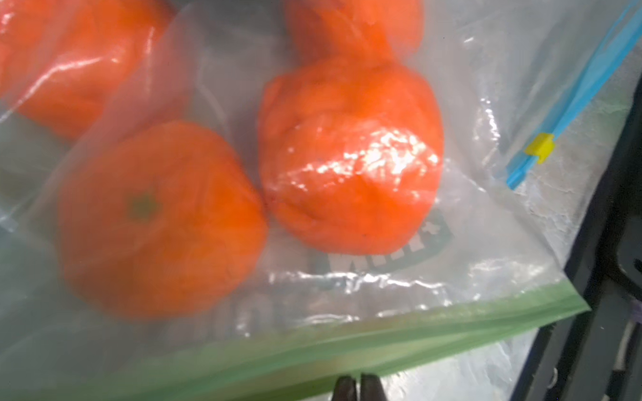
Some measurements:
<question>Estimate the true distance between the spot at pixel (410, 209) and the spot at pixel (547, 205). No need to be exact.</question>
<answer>122 mm or so.</answer>
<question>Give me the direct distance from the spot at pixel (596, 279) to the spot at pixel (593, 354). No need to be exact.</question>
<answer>They're about 37 mm apart.</answer>
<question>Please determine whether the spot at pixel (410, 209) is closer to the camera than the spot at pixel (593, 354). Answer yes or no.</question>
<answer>yes</answer>
